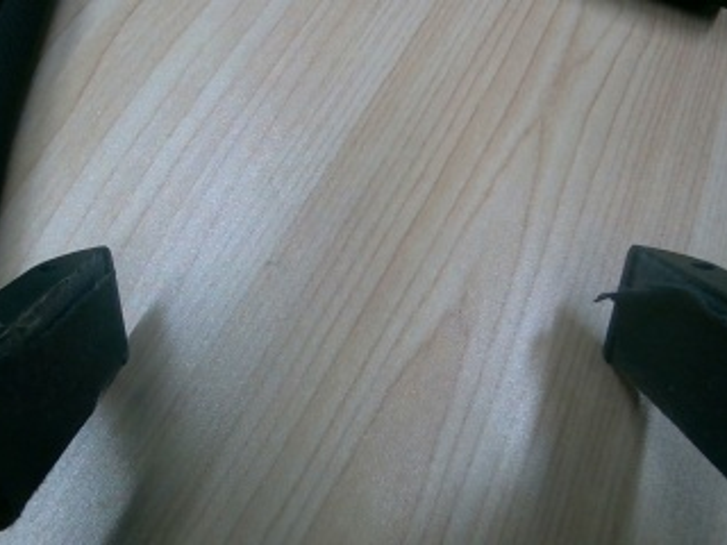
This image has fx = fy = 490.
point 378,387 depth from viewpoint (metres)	0.10
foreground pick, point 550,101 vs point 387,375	point 387,375
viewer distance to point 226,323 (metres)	0.10
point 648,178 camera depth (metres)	0.12
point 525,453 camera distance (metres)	0.09
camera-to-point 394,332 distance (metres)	0.10
